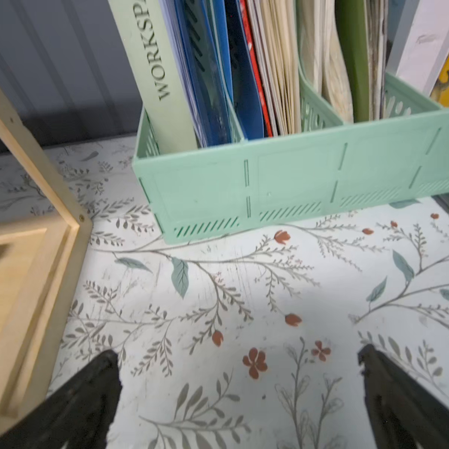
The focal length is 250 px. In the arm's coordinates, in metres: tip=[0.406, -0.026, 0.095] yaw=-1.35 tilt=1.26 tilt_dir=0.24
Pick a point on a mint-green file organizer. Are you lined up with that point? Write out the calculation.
Mint-green file organizer: at (323, 183)
Spot straight below the gripper: (253, 416)
Offset right in the picture ≈ 0.071 m
Offset up in the picture ≈ 0.159 m
Picture right, in the arm's axes = (cos(yaw), sin(yaw)) = (cos(-1.35), sin(-1.35)) = (0.219, -0.976)
Picture up, in the arm's axes = (-sin(yaw), cos(yaw)) = (0.976, 0.219)
Move = offset right × picture right + offset up × picture up = 0.071 × (0.219, -0.976) + 0.159 × (0.976, 0.219) = (0.171, -0.034) m
Target = tip + move = (0.406, -0.026) + (0.171, -0.034) = (0.577, -0.060) m
Distance to move = √(0.171² + (-0.034)²) = 0.174 m
Lined up (within 0.02 m)? 0.174 ≥ 0.02, so no
